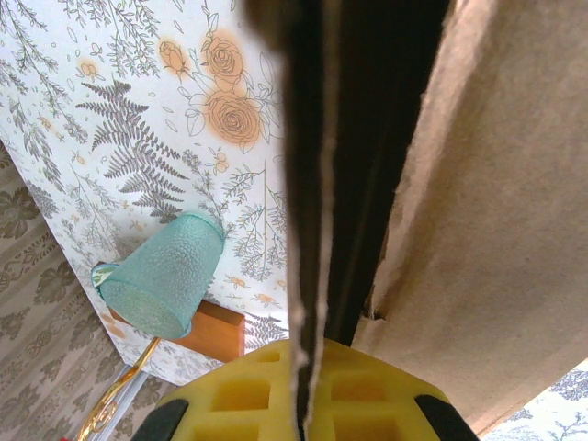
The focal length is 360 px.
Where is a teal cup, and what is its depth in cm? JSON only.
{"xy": [156, 289], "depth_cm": 27.0}
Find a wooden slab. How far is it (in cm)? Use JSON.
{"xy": [217, 335], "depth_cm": 46.5}
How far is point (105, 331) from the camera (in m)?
0.675
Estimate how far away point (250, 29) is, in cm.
21.5
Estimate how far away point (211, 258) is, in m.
0.327
